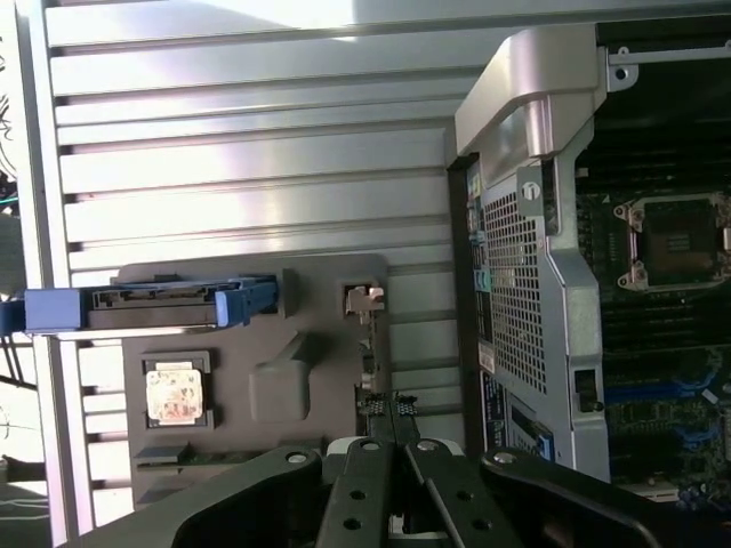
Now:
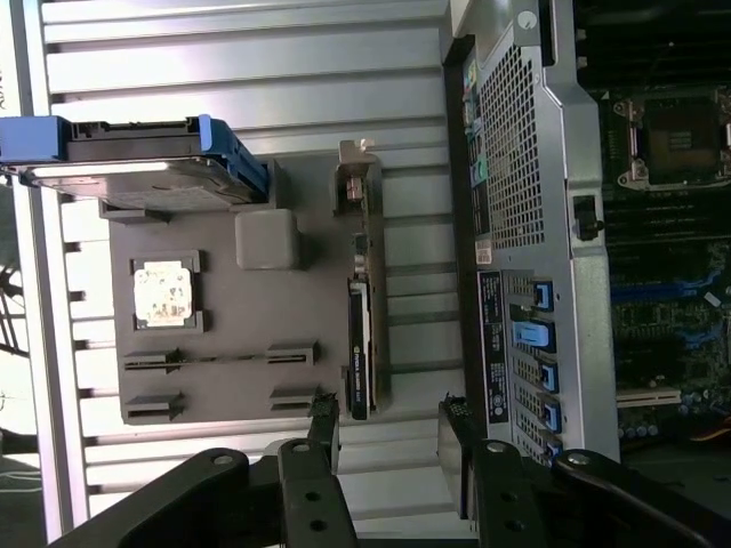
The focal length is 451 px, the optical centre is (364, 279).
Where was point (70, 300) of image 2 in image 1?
[83, 395]
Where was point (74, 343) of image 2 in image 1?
[87, 436]
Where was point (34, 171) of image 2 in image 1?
[57, 335]
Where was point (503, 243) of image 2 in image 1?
[506, 365]
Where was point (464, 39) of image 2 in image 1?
[468, 156]
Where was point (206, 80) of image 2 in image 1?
[213, 180]
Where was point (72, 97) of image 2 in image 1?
[85, 196]
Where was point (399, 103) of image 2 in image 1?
[404, 202]
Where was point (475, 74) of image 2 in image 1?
[479, 189]
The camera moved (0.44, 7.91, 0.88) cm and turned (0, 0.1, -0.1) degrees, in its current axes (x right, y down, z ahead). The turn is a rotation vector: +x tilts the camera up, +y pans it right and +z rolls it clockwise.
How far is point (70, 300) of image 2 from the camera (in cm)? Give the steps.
In image 1: (83, 395)
Lens distortion: small
Without the rotation = (83, 395) rotated by (0, -0.1, 0.1) degrees = (82, 395)
Disparity in y = 395 - 300 = 95 px
Pixels from centre = 395 - 279 = 116 px
Depth = (focal length · move down - pixels from centre · move ahead) / disparity = (451 · 7.91 - 116 · 0.88) / 95 = (3567.41 - 102.08) / 95 = 3465.33 / 95 = 36.5 cm
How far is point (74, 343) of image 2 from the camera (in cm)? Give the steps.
In image 1: (87, 436)
Lens distortion: small
Without the rotation = (87, 436) rotated by (0, -0.1, 0.1) degrees = (86, 436)
Disparity in y = 436 - 343 = 93 px
Pixels from centre = 436 - 279 = 157 px
Depth = (focal length · move down - pixels from centre · move ahead) / disparity = (451 · 7.91 - 157 · 0.88) / 93 = (3567.41 - 138.16) / 93 = 3429.25 / 93 = 36.9 cm
